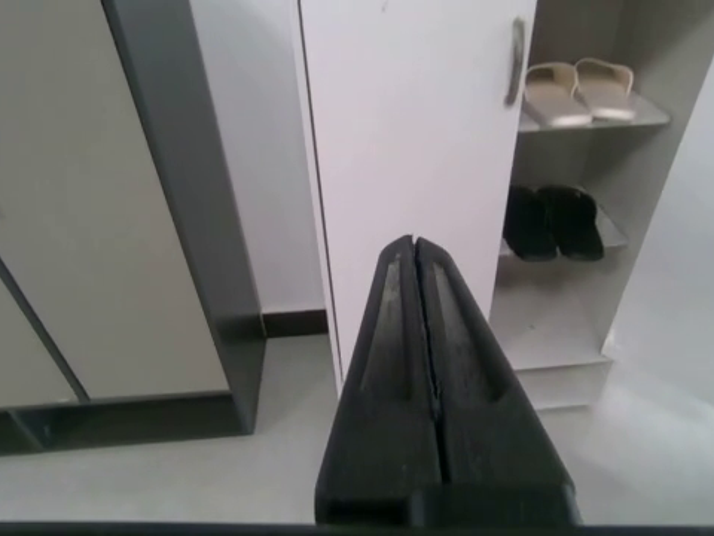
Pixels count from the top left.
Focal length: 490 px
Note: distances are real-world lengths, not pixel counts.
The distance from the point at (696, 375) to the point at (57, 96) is 838 millimeters.
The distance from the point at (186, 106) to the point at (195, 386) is 395 millimeters.
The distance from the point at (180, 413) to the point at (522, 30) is 741 millimeters.
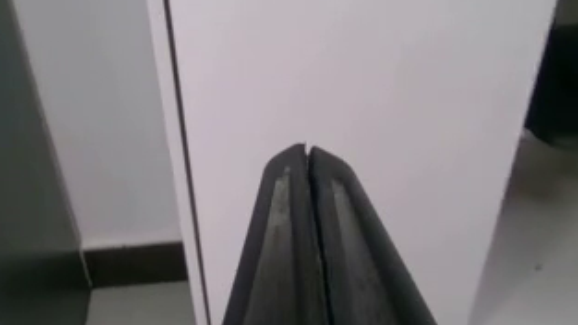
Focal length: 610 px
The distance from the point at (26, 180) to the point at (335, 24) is 354 millimeters.
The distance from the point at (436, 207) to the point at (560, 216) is 289 millimeters.
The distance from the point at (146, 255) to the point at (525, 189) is 447 millimeters.
